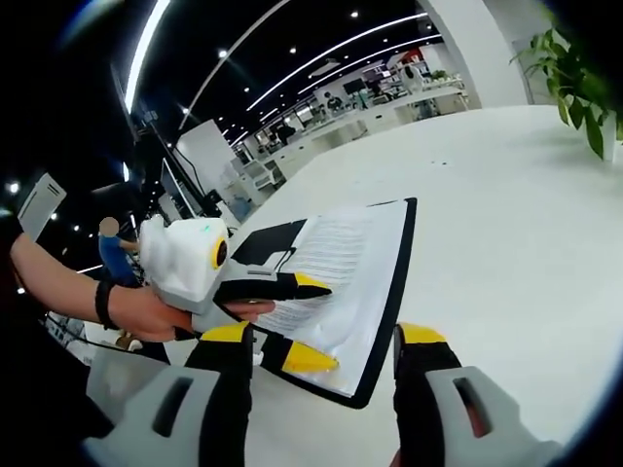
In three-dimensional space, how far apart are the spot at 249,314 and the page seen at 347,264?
143 mm.
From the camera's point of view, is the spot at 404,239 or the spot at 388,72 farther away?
The spot at 388,72.
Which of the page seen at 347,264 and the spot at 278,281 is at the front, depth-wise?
The spot at 278,281.
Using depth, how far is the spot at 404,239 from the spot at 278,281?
172 mm.
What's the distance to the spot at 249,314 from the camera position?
224 mm.
